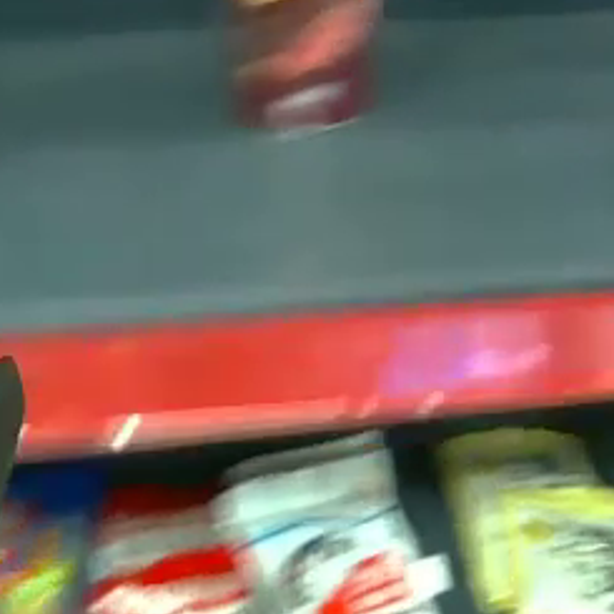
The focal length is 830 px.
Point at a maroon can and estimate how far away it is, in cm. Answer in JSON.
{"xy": [309, 3], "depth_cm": 36.8}
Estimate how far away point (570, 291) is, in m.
0.32
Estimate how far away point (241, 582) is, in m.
0.66
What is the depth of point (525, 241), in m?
0.33
